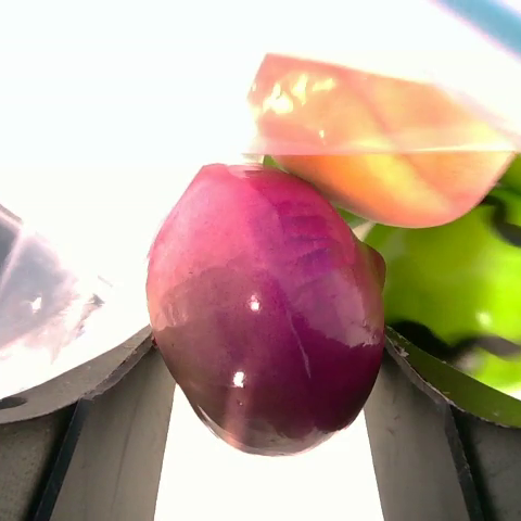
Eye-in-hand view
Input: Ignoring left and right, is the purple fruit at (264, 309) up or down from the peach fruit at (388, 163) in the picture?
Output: Down
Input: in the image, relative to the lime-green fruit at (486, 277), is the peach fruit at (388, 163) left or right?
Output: Left
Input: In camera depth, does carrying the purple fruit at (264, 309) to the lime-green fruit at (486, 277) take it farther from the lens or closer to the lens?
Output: Farther
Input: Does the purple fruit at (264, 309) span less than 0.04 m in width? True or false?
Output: False
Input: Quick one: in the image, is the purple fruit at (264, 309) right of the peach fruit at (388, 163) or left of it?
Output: Left
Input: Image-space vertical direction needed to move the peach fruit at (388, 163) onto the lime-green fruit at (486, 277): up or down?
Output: Down
